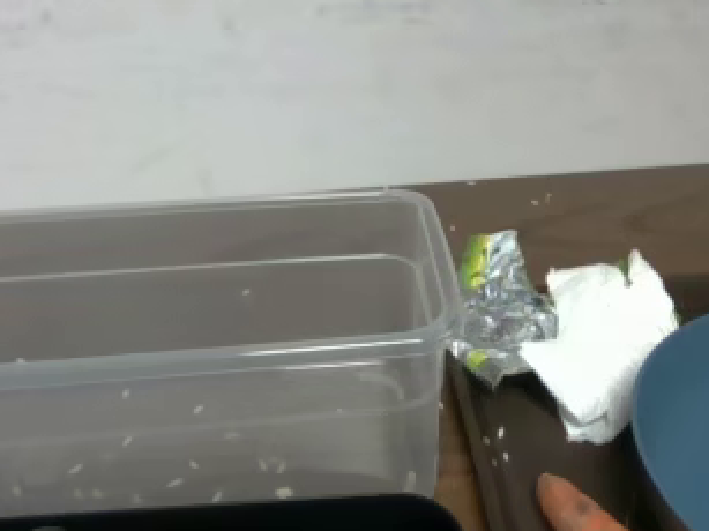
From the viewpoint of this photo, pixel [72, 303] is 38 centimeters away.
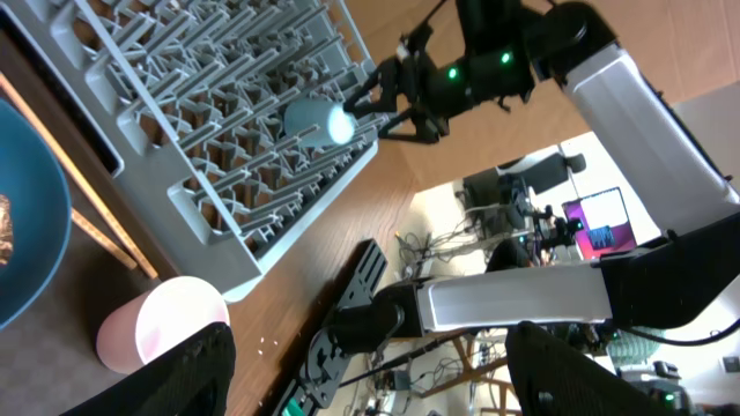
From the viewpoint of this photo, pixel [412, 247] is 263 centimeters away.
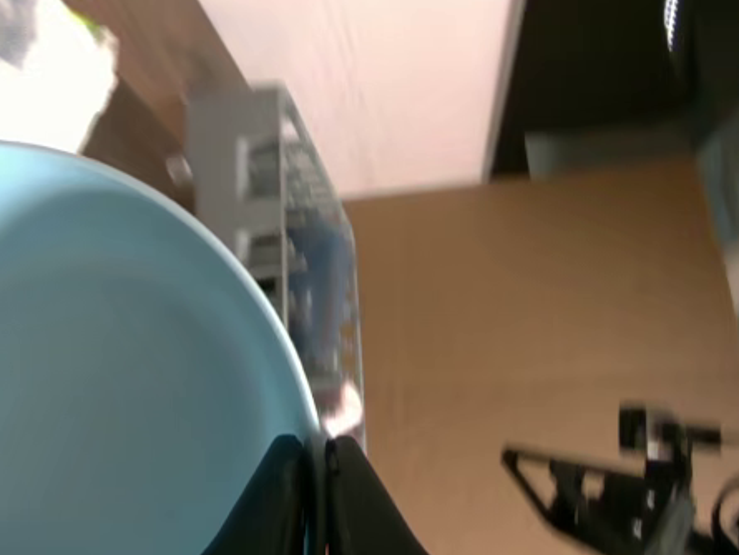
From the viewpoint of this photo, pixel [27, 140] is 27 centimeters away.
